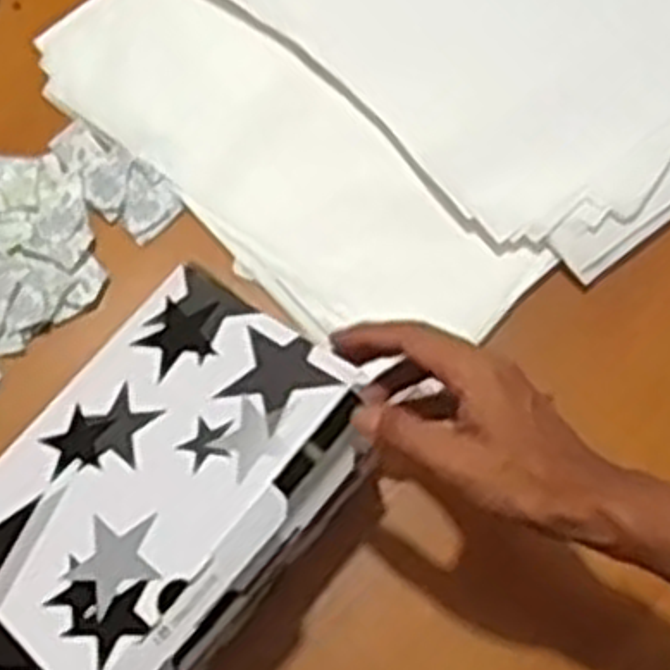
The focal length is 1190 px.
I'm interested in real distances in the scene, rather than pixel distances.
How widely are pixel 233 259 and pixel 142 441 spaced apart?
0.20 metres

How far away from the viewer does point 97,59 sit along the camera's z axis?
2.651ft

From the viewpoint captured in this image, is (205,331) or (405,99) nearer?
(205,331)

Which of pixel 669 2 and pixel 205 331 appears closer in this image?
pixel 205 331

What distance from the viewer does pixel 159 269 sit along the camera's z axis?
0.78 metres

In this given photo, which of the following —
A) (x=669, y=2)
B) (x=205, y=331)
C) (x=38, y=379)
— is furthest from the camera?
(x=669, y=2)

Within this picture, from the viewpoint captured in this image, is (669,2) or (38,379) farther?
(669,2)

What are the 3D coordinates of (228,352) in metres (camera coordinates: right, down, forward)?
(-0.057, 0.009, 0.624)

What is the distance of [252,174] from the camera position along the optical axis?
805 mm

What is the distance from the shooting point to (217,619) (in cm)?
61.6

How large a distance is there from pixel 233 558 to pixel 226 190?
1.023 feet

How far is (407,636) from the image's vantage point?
712 millimetres

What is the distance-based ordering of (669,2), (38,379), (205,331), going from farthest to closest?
(669,2), (38,379), (205,331)

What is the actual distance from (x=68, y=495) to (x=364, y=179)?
0.32 metres

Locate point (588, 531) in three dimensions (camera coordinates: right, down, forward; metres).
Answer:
(0.116, 0.090, 0.575)

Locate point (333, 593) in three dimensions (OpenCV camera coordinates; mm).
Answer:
(-3, 152, 715)

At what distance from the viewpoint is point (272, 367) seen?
0.60m

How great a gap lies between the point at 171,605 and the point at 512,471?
17.1cm

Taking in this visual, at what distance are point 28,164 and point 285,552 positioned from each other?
1.079ft

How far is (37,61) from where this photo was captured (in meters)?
0.83

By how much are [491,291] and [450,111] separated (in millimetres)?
134

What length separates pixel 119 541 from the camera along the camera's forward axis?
58.0 cm

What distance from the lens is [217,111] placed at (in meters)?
0.81
